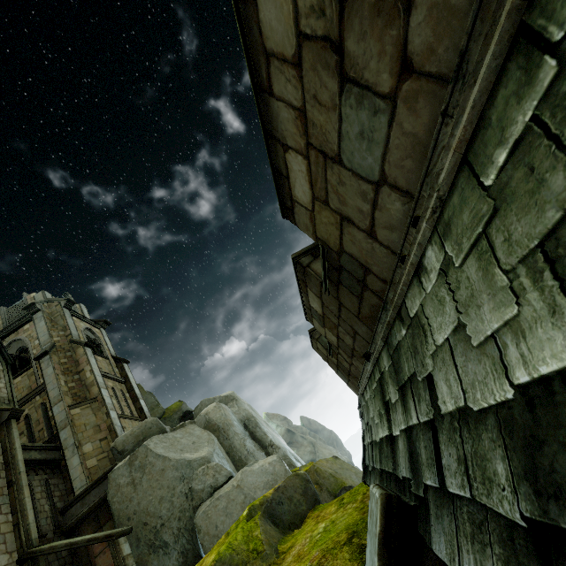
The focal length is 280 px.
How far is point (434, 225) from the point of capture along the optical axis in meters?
1.58

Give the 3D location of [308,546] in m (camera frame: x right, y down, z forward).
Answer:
(0.49, 5.11, 5.49)

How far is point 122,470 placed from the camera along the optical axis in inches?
522

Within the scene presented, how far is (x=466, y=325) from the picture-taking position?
1.41 meters

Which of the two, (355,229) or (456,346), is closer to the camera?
(456,346)

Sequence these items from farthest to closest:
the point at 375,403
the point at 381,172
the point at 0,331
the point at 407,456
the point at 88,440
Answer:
the point at 0,331 > the point at 88,440 > the point at 375,403 > the point at 407,456 > the point at 381,172

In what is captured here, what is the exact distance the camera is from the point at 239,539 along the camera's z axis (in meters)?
6.50

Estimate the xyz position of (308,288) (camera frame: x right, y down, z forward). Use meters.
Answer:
(0.46, 0.11, 5.20)

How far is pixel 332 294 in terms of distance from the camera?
433cm

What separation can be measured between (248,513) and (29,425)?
1700 centimetres

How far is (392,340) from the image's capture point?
9.30 ft

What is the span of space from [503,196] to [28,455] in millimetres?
20303

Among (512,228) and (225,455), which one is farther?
(225,455)

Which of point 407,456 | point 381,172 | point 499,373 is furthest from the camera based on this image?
point 407,456

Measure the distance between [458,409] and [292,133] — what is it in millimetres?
2431

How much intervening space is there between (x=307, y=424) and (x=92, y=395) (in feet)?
222

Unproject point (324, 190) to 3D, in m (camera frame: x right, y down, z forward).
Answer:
(0.39, -0.89, 2.71)

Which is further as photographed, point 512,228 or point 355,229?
point 355,229

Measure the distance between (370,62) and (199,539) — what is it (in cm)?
1468

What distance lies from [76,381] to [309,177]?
71.4 ft

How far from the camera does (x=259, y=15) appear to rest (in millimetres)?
1985

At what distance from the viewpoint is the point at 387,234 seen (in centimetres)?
237

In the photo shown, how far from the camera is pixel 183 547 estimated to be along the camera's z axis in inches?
448
